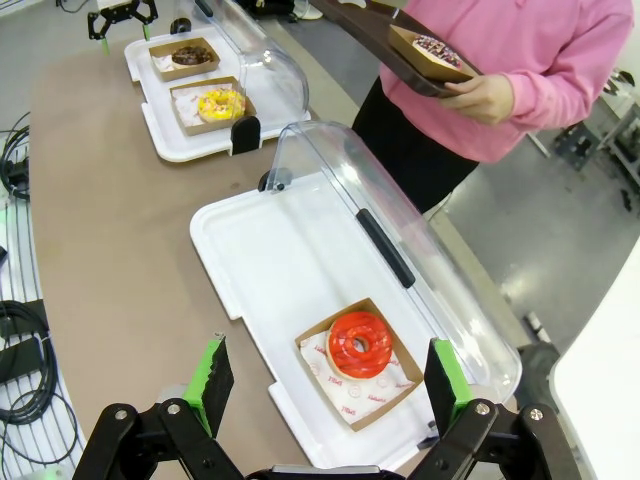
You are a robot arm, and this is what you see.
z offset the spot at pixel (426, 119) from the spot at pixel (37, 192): 24 centimeters
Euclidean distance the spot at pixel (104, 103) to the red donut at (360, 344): 68 centimeters
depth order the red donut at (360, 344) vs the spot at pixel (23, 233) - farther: The spot at pixel (23, 233)
